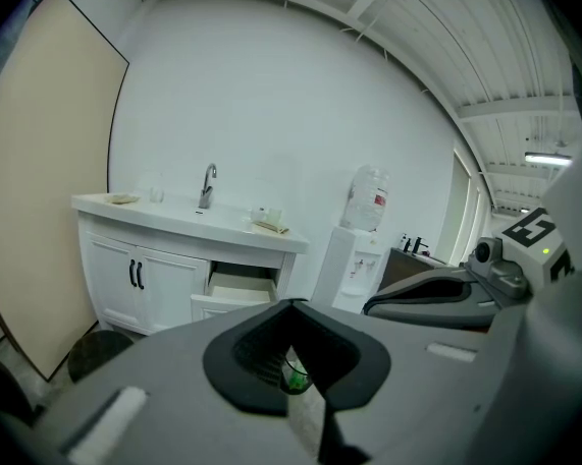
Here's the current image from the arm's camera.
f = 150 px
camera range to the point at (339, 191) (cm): 110
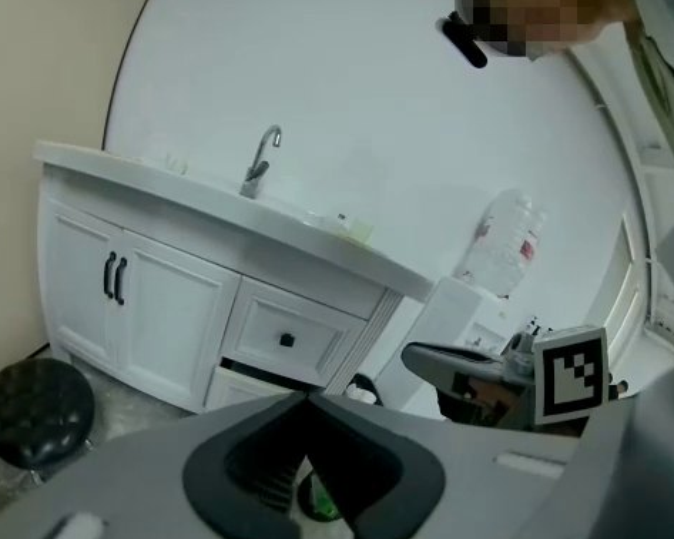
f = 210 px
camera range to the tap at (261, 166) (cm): 64
